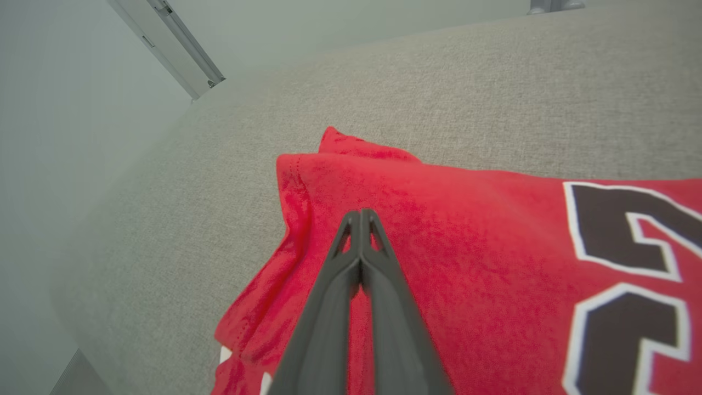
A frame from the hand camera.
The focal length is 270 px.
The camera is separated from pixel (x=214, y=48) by 86.5 centimeters.
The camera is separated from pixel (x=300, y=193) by 15.8 centimeters.
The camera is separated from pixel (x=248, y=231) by 21.8 centimeters.
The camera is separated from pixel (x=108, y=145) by 67.5 centimeters.
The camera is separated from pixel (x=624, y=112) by 15.2 centimeters.
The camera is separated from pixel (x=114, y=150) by 68.7 centimeters.
